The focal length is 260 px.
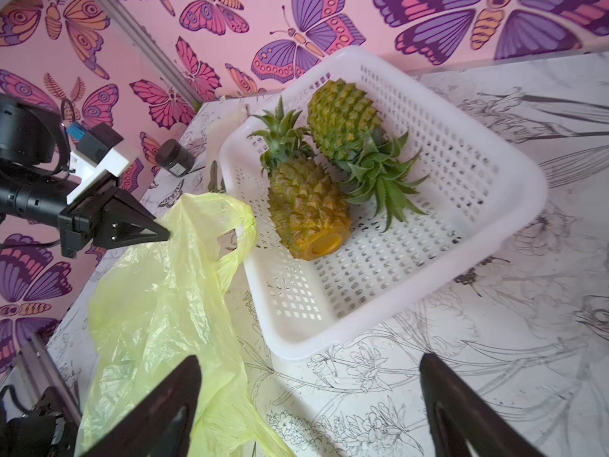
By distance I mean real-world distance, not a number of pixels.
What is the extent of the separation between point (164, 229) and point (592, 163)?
1.687ft

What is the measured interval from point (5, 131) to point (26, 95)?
433 mm

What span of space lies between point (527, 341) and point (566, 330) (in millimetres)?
32

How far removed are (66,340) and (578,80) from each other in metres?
0.99

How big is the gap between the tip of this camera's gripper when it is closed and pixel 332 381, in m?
0.23

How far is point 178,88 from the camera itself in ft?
2.64

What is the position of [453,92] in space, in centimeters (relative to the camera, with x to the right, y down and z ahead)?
(23.3, -19.8, 39.2)

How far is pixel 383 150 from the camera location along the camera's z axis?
320 millimetres

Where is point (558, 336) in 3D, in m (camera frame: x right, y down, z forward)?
(0.229, 0.090, 0.227)

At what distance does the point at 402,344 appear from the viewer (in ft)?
0.92

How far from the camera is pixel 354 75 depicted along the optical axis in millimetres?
392

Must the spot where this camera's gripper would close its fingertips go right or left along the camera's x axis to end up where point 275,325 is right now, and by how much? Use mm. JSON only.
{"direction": "left", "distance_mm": 29}

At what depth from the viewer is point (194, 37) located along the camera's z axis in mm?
638

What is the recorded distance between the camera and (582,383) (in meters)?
0.21

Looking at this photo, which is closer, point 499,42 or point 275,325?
point 275,325

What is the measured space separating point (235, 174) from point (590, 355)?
0.43 metres

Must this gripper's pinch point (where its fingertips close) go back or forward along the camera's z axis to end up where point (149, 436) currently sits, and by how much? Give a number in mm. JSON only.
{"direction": "back", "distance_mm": 27}

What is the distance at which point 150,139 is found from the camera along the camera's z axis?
775 millimetres

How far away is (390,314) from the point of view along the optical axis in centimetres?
20.3

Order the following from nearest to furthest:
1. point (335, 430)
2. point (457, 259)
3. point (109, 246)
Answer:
point (457, 259)
point (335, 430)
point (109, 246)

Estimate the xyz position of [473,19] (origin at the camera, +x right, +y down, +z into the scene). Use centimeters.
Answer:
(25.5, -29.3, 37.6)

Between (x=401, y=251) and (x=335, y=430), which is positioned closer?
(x=335, y=430)

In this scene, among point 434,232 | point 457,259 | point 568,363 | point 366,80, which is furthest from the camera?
point 366,80

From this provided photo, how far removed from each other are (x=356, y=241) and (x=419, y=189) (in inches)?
4.23

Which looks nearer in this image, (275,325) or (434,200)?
(275,325)

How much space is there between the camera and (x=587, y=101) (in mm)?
298

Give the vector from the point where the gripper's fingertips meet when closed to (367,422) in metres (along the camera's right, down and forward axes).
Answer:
(0.063, 0.137, 0.169)
